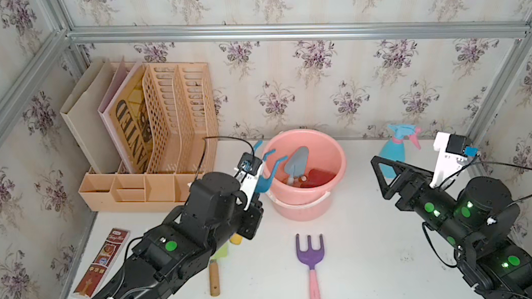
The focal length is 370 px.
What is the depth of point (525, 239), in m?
1.038
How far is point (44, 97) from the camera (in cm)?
90.6
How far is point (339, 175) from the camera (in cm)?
90.7
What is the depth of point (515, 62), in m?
1.035
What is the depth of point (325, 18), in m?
0.977
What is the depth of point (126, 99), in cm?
94.7
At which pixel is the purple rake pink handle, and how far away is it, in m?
(312, 255), 0.954 m
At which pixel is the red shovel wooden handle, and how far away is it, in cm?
(315, 177), 99.6 cm
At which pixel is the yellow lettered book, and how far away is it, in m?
(130, 117), 0.971 m
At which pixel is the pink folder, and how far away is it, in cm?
(122, 77), 95.0 cm
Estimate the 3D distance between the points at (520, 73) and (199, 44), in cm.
90.1
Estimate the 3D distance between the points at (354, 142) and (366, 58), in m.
0.283
